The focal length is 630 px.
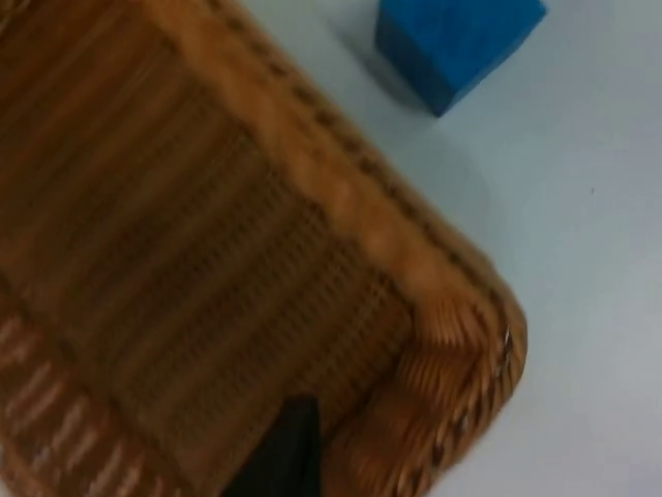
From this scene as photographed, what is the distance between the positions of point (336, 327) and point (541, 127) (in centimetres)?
13.4

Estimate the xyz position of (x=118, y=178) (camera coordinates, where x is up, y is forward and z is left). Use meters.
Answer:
(0.037, 0.294, 0.100)

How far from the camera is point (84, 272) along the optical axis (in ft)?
0.96

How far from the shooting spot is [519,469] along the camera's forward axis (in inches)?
11.79

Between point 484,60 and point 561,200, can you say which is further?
point 561,200

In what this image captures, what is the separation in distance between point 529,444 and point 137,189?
21.7 cm

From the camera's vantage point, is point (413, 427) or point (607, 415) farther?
point (607, 415)

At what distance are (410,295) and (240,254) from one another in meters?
0.08

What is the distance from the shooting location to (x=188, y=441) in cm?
29.0

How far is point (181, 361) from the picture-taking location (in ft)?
0.95

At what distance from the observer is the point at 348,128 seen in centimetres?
24.2

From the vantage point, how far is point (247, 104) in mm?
272

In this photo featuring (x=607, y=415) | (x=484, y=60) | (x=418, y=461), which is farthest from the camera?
(x=607, y=415)

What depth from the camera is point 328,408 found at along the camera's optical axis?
0.951ft

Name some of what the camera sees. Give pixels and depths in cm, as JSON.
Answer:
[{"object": "blue cube", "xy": [456, 42], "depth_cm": 26.8}]

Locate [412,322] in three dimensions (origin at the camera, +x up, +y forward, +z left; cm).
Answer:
(-2.9, 29.0, -3.5)

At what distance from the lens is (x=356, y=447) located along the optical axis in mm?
266

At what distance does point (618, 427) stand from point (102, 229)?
25.6cm
